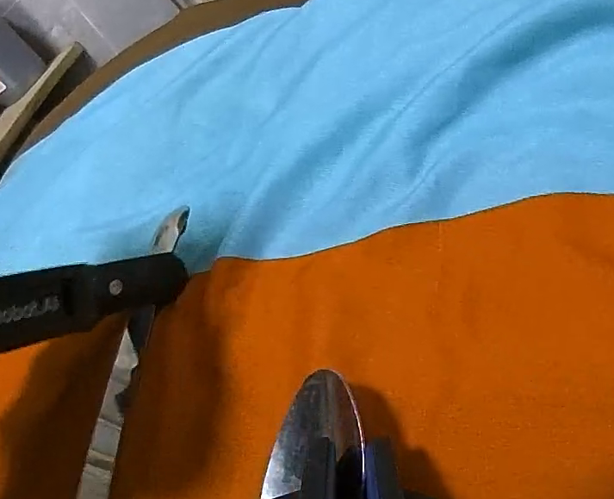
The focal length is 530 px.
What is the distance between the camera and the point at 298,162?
19.6cm

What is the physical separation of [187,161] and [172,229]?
0.038m

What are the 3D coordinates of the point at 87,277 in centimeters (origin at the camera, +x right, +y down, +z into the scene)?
(-7.4, 0.8, 16.9)

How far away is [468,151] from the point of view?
0.161m

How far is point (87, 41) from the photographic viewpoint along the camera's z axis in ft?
2.360

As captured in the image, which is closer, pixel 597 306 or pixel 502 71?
pixel 597 306

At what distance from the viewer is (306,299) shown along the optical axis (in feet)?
0.534

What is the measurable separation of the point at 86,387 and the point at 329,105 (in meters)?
0.146

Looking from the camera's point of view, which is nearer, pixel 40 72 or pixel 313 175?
pixel 313 175

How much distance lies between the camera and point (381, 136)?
0.181 m

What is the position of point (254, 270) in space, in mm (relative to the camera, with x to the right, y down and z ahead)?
(-18, 7, 183)

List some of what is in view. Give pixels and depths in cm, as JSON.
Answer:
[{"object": "steel spoon", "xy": [315, 431], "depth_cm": 11.8}, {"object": "knife", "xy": [170, 234], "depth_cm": 21.8}, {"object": "orange cloth", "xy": [561, 388], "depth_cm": 10.7}]

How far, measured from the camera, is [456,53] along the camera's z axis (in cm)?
17.8

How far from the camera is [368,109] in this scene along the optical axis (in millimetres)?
190

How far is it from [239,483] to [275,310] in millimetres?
56

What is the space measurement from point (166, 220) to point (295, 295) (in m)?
0.088

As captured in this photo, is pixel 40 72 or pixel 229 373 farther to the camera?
pixel 40 72

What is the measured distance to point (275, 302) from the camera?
0.553 feet
